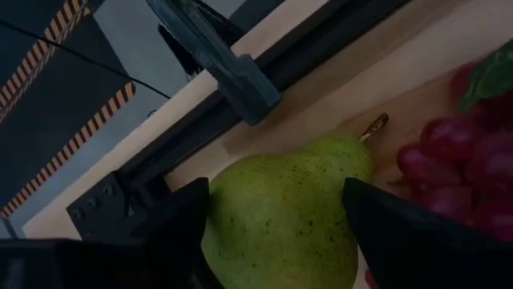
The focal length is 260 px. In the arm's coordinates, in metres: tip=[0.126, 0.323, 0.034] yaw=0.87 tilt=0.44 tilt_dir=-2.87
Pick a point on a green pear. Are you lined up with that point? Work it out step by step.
Green pear: at (282, 210)
Going straight down, the gripper lands at: (282, 192)
Gap right in the picture ≈ 0.006 m
Gap up in the picture ≈ -0.002 m
Picture right, in the arm's axes = (cos(yaw), sin(yaw)) = (cos(0.87), sin(0.87)) = (0.645, 0.764)
Picture up, in the arm's axes = (-sin(yaw), cos(yaw)) = (-0.764, 0.645)
Move = gap right * picture right + gap up * picture up = 0.006 * (0.645, 0.764) + (-0.002) * (-0.764, 0.645) = (0.005, 0.003) m
Target = tip + move = (0.126, 0.323) + (0.005, 0.003) = (0.131, 0.326) m
Distance to move = sqrt(0.005^2 + 0.003^2) = 0.006 m
Lined up (within 0.02 m)? 0.006 < 0.02, so yes
